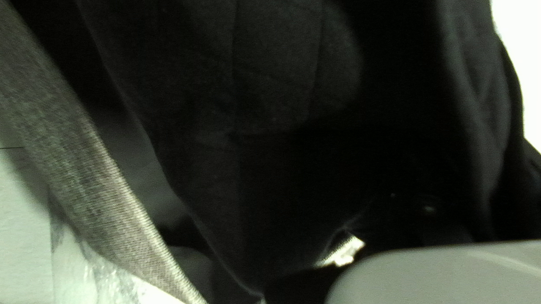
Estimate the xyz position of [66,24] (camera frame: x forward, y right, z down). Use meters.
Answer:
(0.343, -0.158, -0.098)

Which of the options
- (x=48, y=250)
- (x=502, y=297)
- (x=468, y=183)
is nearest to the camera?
(x=502, y=297)

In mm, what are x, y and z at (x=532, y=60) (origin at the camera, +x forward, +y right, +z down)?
(564, 330, -115)

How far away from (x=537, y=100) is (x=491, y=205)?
0.524m

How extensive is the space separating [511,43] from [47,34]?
1.685 ft

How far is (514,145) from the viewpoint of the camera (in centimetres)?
12.8

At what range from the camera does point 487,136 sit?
0.402ft

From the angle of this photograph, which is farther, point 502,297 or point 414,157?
point 414,157

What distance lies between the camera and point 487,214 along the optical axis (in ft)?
0.387

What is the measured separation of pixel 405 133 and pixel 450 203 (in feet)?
0.104

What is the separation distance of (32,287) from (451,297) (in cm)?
33.1

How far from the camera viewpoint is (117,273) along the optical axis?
0.345m

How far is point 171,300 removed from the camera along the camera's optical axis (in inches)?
14.16

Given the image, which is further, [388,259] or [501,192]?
[501,192]

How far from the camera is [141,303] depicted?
1.150 ft

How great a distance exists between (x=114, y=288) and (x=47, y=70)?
0.604 ft

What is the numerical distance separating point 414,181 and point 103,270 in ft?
0.938

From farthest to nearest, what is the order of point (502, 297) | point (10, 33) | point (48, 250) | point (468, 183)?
point (48, 250) → point (10, 33) → point (468, 183) → point (502, 297)

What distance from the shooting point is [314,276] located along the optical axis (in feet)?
0.332

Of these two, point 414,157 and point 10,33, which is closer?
point 414,157

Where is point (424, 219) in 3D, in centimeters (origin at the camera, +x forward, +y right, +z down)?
(10.6, 3.6, 1.6)

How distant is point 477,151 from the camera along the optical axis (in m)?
0.119

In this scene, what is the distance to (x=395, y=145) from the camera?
14.1 centimetres
